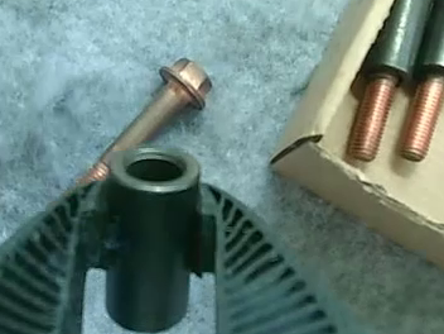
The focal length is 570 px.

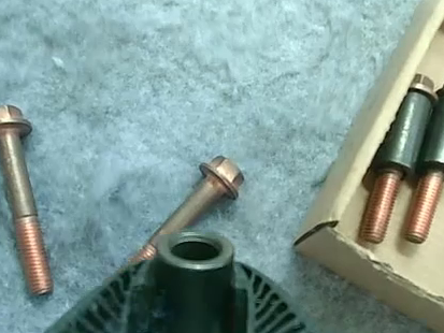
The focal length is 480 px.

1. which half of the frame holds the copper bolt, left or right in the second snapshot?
right
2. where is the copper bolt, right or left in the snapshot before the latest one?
right
